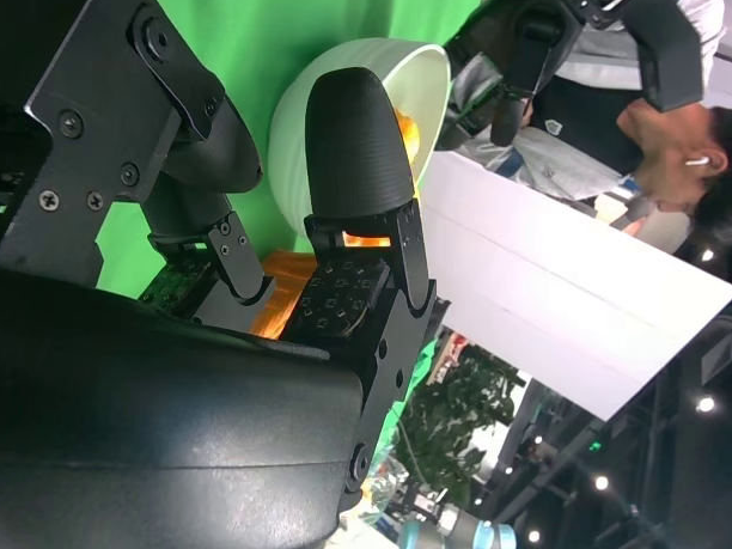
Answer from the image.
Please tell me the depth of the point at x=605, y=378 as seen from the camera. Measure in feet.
Maybe 8.1 ft.

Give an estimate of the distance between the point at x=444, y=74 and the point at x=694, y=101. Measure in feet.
Approximately 0.7 ft.

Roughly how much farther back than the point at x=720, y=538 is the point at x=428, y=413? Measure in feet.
3.4 ft, approximately.

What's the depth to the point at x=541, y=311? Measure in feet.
Close to 8.2 ft.

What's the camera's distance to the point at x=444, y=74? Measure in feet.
Around 1.3 ft.

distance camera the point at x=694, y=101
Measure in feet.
Roughly 1.3 ft.

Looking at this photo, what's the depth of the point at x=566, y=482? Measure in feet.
The camera is 15.6 ft from the point at x=566, y=482.

